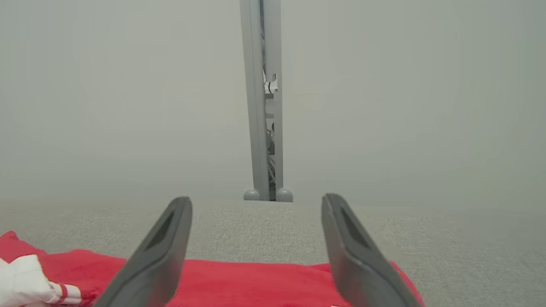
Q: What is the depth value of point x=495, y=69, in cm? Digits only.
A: 58
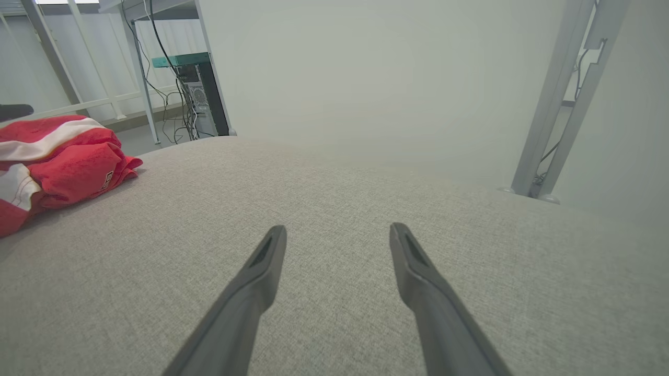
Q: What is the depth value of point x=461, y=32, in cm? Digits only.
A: 43
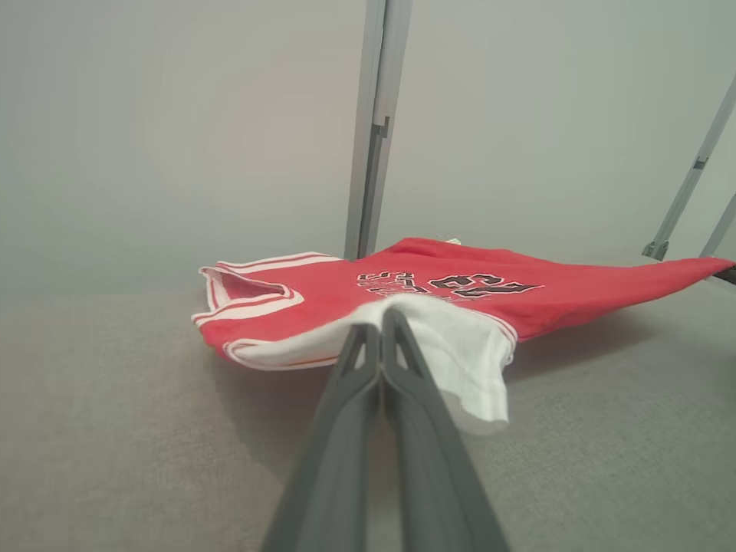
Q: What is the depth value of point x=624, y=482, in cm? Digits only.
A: 21
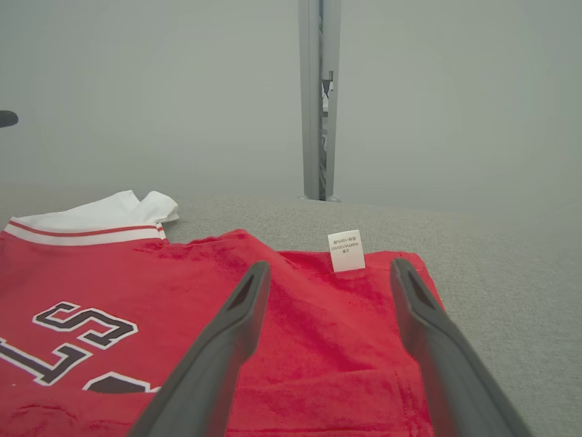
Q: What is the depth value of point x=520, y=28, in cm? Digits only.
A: 45
